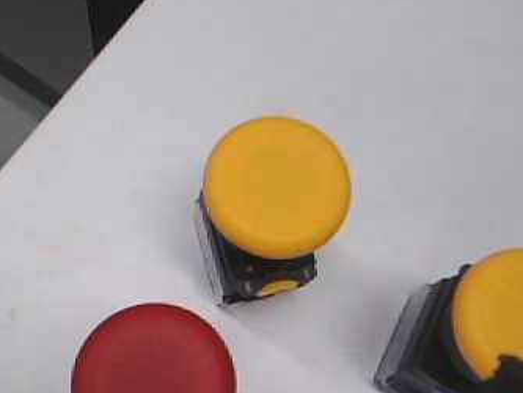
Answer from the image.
If the image were flipped top-to-bottom, would the yellow button at pixel x=277, y=190 lie to the right or left of the red button at pixel x=154, y=379?
=> Right.
If this picture were rotated 90 degrees counterclockwise, which of the red button at pixel x=154, y=379 or the yellow button at pixel x=277, y=190 would be further left?
=> The yellow button.
Suppose someone exchanges the positions of the yellow button at pixel x=277, y=190 and the red button at pixel x=154, y=379; where would the yellow button at pixel x=277, y=190 sit relative to the red button at pixel x=154, y=379 in the photo, right or left?
=> Left.
